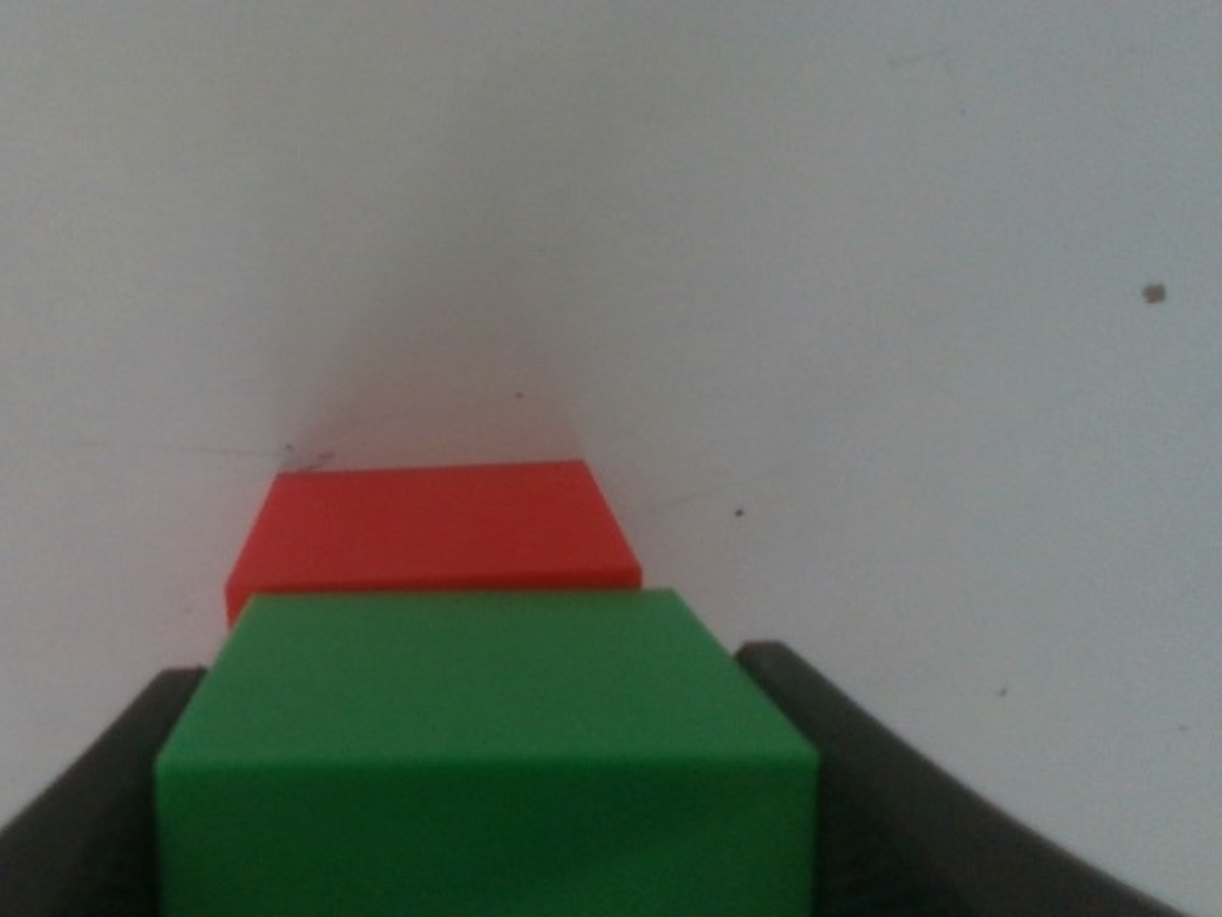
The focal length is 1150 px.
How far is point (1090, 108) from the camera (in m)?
0.163
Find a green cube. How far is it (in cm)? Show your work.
Pixel: (454, 752)
Opposite edges: (161, 753), (815, 753)
Size in the image = 815 − 161 = 654 px
Physical size ≈ 5.3 cm
Depth = focal length × physical size / size in the image = 1150 × 5.3 / 654 = 9.3 cm
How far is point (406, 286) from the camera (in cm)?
16.6
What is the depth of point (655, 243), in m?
0.166
